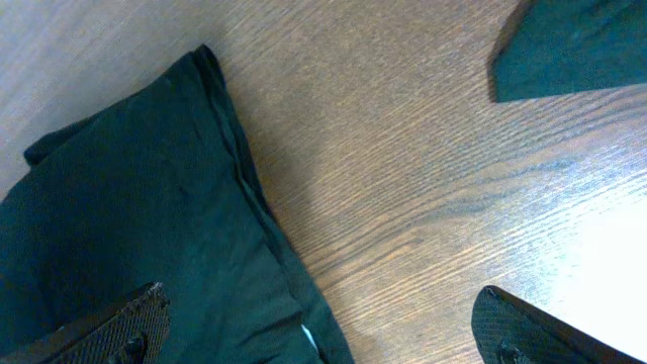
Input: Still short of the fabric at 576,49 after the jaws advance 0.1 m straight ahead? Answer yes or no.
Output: yes
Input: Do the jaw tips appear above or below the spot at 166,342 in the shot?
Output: above
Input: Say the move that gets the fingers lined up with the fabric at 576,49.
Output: 0.143 m to the right and 0.063 m up
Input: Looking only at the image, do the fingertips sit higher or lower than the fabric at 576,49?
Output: lower
